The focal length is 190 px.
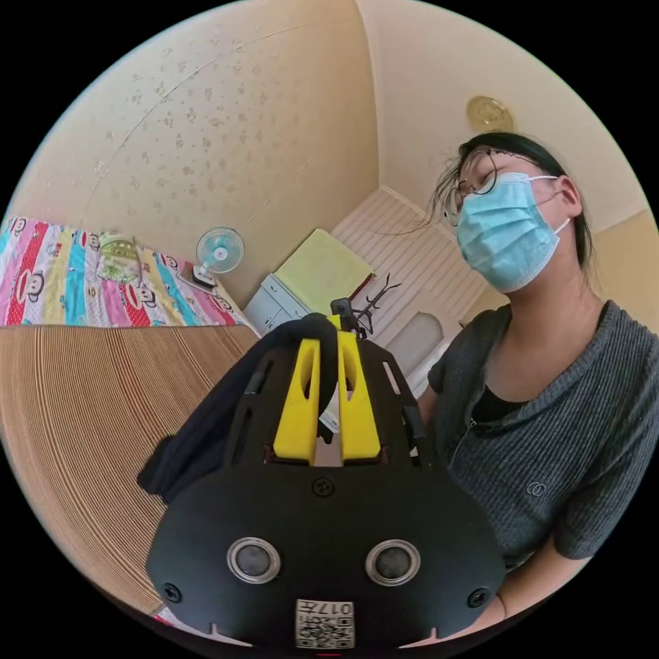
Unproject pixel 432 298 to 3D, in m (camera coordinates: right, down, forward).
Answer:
(1.286, -0.490, 2.281)

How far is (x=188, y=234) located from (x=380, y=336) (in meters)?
2.278

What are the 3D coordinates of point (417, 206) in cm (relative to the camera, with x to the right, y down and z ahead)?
(121.0, -186.1, 224.8)

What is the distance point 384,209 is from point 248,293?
2192 millimetres

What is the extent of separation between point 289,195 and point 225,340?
57.46 inches

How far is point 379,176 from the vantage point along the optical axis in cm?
213.3

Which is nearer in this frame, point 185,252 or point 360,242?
point 185,252

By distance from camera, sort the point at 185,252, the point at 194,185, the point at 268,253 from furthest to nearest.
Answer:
the point at 268,253 > the point at 185,252 > the point at 194,185

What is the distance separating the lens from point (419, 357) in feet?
7.564

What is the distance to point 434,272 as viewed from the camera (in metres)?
2.272

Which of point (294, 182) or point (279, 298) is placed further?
point (279, 298)

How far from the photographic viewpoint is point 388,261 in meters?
2.377

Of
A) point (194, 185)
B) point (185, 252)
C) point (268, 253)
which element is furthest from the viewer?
point (268, 253)

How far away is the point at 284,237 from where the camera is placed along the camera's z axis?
193.5cm

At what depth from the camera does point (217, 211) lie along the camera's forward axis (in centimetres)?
112.4

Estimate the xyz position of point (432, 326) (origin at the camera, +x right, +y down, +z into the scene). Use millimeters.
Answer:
(1257, -124, 2272)

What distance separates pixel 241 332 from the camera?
1.161 m

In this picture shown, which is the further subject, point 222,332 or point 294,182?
point 294,182

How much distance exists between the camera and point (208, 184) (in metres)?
0.888

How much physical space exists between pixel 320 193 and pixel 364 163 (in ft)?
2.403

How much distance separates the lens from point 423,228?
2.281 meters

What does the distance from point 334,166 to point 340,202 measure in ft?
1.890

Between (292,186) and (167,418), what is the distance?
1915mm
